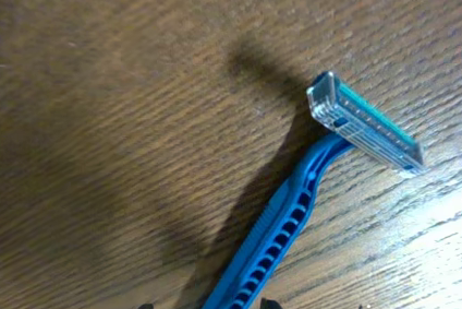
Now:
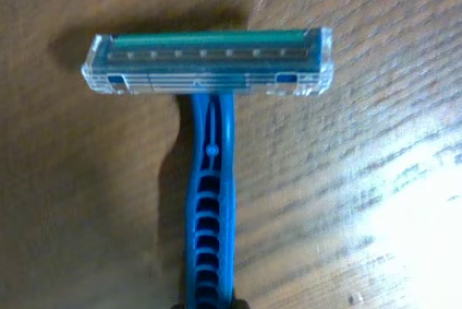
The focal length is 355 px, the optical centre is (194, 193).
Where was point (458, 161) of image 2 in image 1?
[439, 194]
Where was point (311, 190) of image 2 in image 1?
[323, 216]
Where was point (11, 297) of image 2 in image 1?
[89, 298]
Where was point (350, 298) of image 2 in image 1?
[359, 305]
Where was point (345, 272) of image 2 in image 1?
[354, 283]
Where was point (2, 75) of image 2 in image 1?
[98, 133]
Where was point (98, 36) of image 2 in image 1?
moved
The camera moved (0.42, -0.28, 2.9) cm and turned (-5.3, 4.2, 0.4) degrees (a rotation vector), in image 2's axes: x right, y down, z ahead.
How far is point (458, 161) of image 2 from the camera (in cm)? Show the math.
Match in image 1: (439, 194)
Lens distortion: small
Without the rotation = (439, 194) rotated by (5.3, -4.2, -0.4) degrees = (403, 160)
Parallax in x = 403 - 458 = -55 px
Pixels from centre = 403 - 194 = 209 px
Depth = (focal length × move right - pixels from centre × move ahead) / parallax = (355 × 0.42 - 209 × 2.9) / (-55) = (149.1 - 606.1) / (-55) = -457 / (-55) = 8.3 cm
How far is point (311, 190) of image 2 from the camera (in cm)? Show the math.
Match in image 1: (323, 216)
Lens distortion: small
Without the rotation = (323, 216) rotated by (5.3, -4.2, -0.4) degrees = (294, 182)
Parallax in x = 294 - 311 = -17 px
Pixels from centre = 294 - 194 = 100 px
Depth = (focal length × move right - pixels from centre × move ahead) / parallax = (355 × 0.42 - 100 × 2.9) / (-17) = (149.1 - 290) / (-17) = -140.9 / (-17) = 8.3 cm
